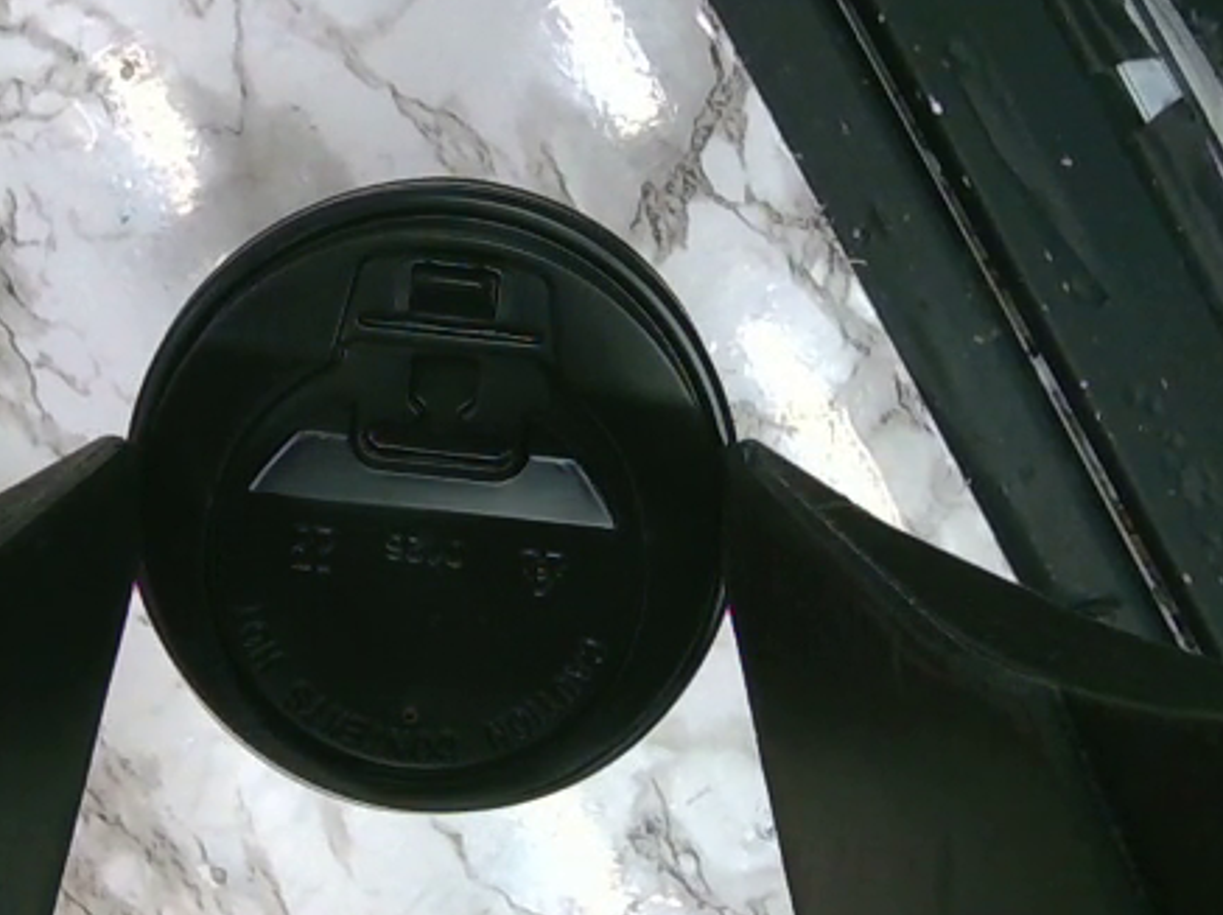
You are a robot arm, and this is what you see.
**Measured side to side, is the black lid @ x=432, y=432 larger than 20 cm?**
nope

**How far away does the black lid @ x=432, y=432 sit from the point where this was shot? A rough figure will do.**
14 cm

